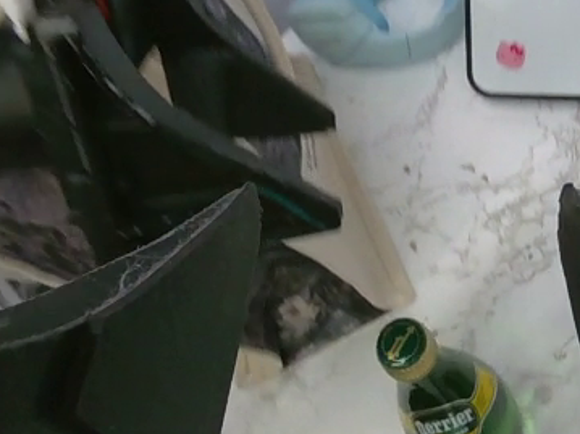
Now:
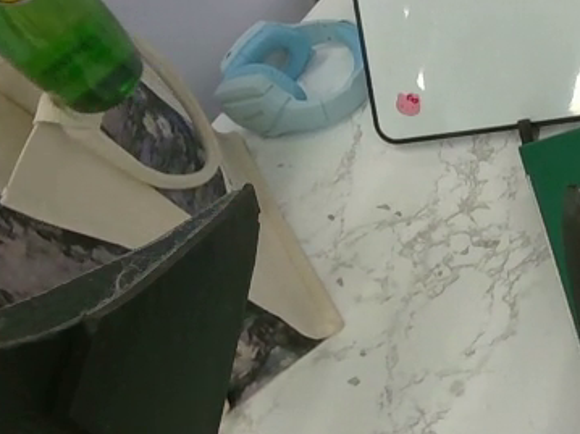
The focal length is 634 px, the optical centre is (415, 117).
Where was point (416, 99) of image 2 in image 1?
[520, 50]
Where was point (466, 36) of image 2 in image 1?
out of view
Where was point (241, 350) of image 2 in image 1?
[300, 307]
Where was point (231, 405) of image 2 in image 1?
[284, 365]
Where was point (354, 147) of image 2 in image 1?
[437, 93]
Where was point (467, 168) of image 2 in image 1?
[569, 138]
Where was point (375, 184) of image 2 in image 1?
[460, 139]
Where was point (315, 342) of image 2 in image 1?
[381, 312]
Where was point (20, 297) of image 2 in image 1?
[72, 237]
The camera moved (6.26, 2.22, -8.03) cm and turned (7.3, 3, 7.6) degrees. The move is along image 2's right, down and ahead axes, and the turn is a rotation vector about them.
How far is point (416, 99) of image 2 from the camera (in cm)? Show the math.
Same point in image 1: (520, 50)
Lens distortion: small
Without the rotation = (520, 50) rotated by (-7.3, -3, -7.6) degrees = (481, 120)
Shift in x = 481 - 416 = 65 px
Pixels from centre = 481 - 415 = 66 px
Depth = (focal length * move right - pixels from centre * move ahead) / shift = (634 * 6.26 - 66 * (-8.03)) / 65 = (3968.84 - (-529.98)) / 65 = 4498.82 / 65 = 69.2 cm
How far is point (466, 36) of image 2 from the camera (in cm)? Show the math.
Same point in image 1: out of view, so can't triangulate
Depth ≈ 65.5 cm
